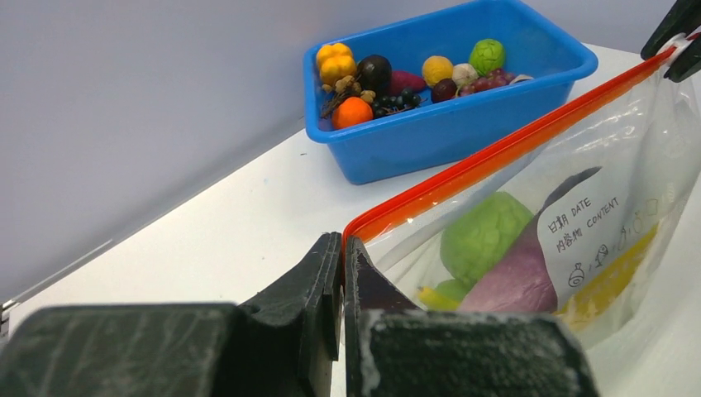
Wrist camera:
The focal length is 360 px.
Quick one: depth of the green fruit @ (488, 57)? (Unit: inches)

About 25.3 in

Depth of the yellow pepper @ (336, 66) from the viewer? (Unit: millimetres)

About 603 mm

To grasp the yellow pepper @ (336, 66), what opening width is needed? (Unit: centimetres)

About 6.2 cm

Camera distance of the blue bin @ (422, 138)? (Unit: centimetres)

About 49.9 cm

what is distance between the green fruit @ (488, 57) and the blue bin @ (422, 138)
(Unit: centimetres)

About 26.7 cm

